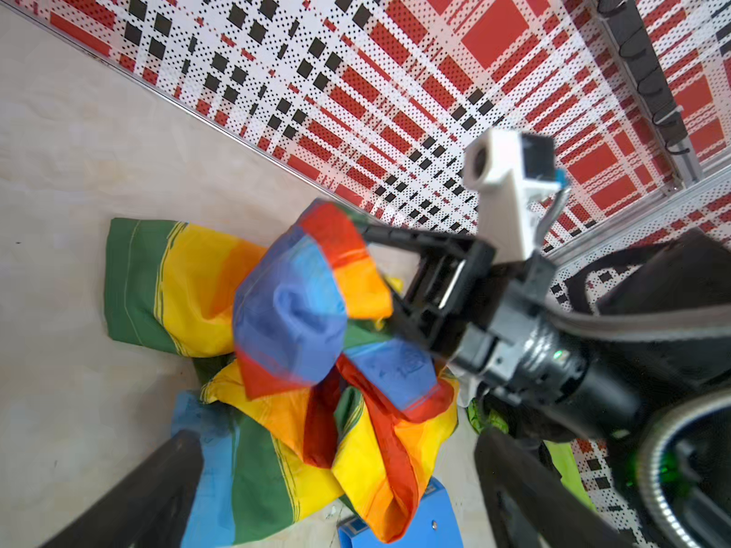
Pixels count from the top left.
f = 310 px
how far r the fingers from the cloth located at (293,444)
6.4 inches

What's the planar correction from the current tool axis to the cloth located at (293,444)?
1.2 inches to the left, 5.1 inches down

